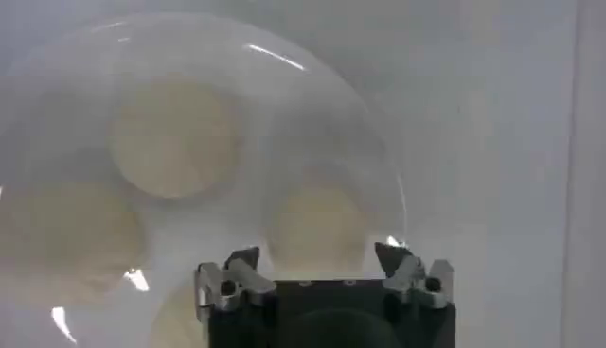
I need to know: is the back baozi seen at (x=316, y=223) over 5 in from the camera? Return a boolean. true
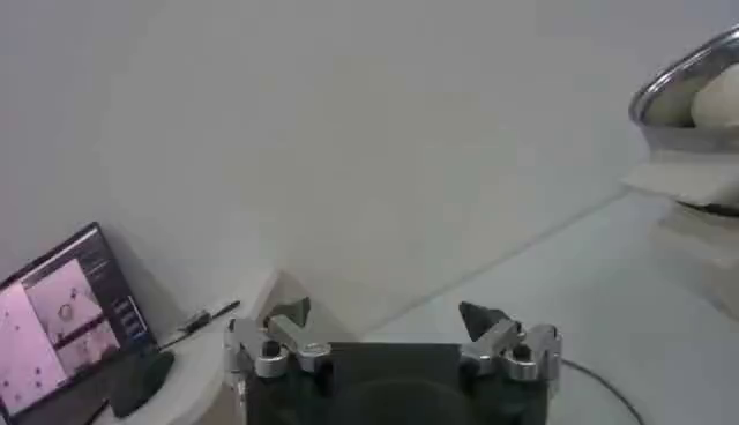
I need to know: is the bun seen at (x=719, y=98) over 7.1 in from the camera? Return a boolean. true
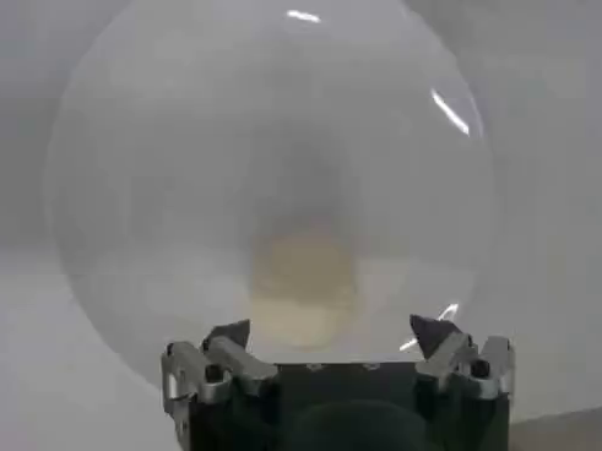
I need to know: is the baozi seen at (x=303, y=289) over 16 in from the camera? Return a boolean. false
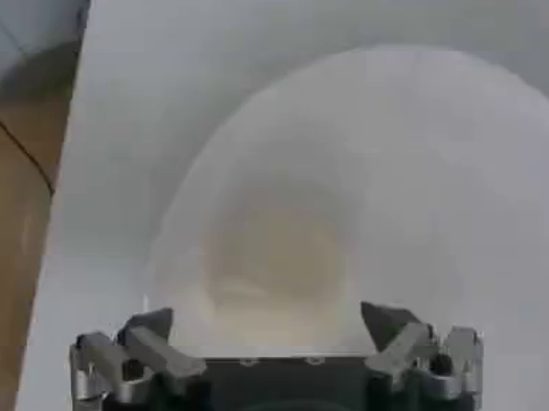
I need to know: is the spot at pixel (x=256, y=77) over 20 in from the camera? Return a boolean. false
